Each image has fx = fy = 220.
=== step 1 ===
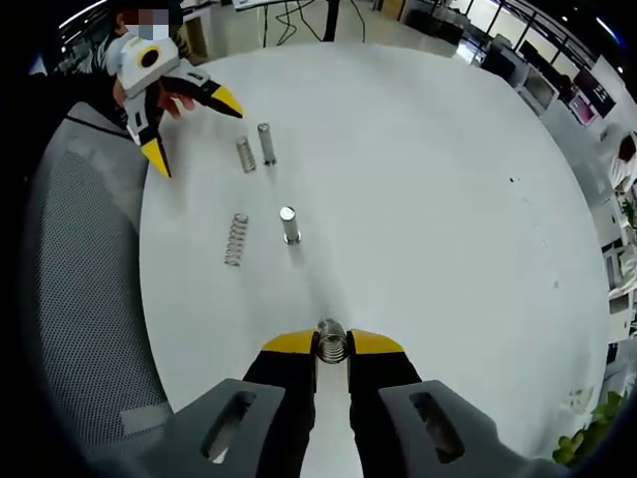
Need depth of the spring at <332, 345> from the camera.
About 11.1 cm
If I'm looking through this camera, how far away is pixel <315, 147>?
About 26.2 cm
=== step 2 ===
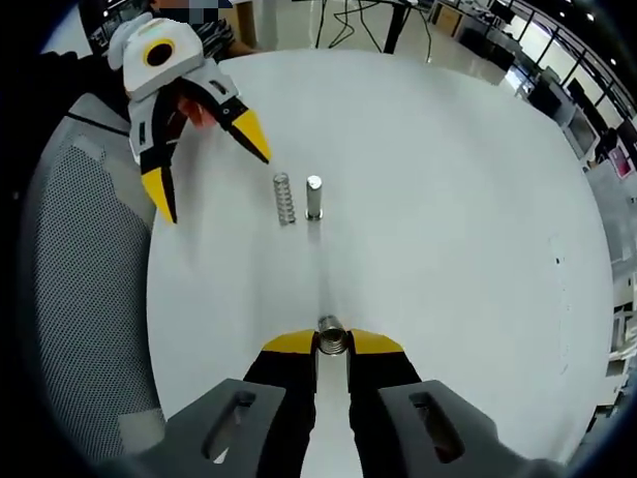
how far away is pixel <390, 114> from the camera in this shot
About 26.5 cm
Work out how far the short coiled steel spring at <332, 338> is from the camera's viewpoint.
About 12.0 cm
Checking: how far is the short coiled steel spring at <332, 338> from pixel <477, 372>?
About 18.7 cm
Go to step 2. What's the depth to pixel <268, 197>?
About 21.6 cm
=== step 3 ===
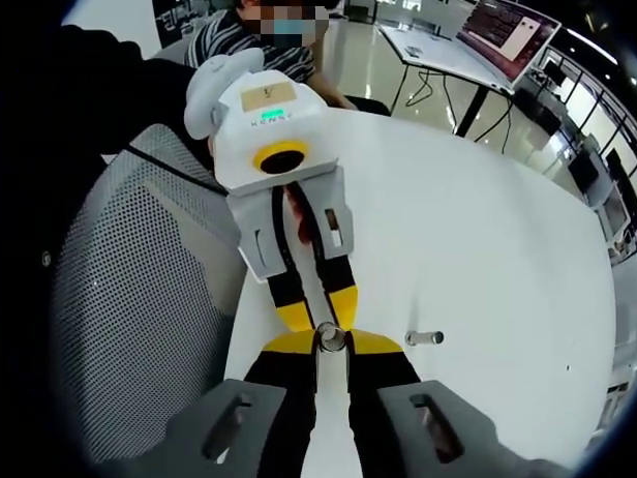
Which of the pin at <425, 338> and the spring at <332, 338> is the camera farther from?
The pin
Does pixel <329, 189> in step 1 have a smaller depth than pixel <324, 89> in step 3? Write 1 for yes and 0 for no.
1
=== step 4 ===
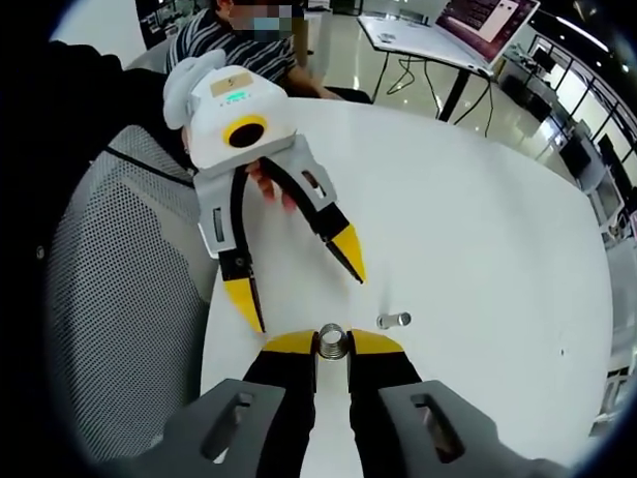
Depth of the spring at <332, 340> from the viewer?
About 11.9 cm
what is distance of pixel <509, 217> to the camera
About 27.7 cm
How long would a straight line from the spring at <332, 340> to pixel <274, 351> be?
About 4.6 cm
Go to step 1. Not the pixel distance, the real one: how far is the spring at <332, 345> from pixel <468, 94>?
About 62.7 cm
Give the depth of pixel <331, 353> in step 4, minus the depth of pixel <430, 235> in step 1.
-11.6 cm
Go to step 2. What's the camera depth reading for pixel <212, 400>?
About 4.5 cm
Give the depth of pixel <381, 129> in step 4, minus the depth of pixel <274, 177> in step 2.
13.2 cm
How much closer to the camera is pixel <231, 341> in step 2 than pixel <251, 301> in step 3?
5.5 cm
